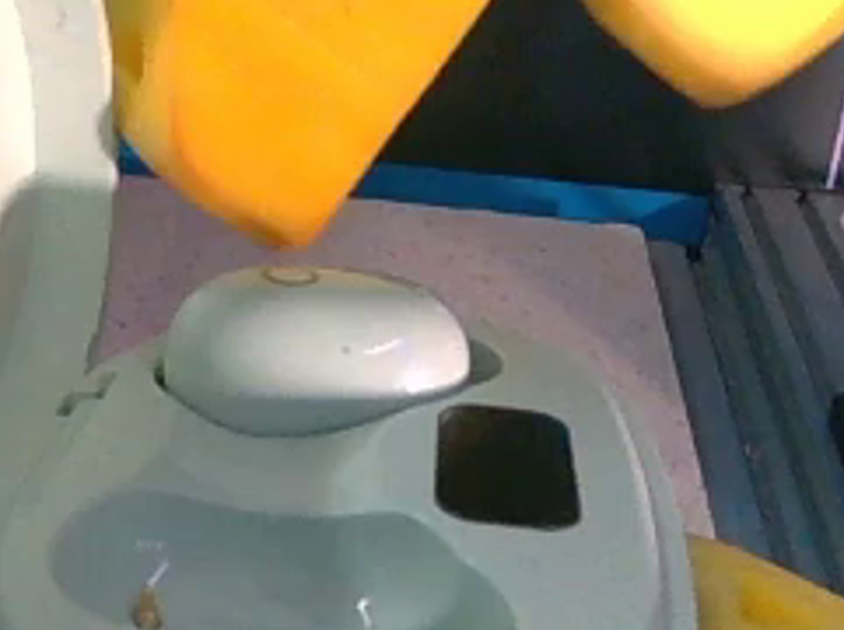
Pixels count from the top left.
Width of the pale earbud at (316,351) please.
1.1 centimetres.
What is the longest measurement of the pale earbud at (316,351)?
2.0 centimetres.
